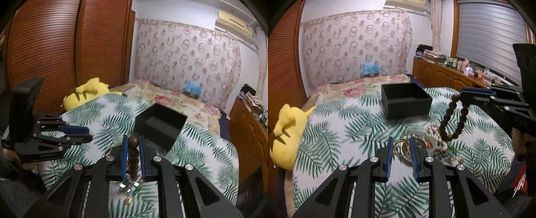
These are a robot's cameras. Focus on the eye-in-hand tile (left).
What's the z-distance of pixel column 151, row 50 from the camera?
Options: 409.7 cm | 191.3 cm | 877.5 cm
191.3 cm
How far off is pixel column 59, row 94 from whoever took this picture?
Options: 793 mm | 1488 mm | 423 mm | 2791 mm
793 mm
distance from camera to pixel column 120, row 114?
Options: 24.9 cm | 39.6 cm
39.6 cm
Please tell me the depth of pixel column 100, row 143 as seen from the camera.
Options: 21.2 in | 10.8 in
10.8 in
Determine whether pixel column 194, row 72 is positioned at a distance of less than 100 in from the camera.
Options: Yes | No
Yes
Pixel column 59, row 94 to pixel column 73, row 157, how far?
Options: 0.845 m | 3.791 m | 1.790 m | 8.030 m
0.845 m
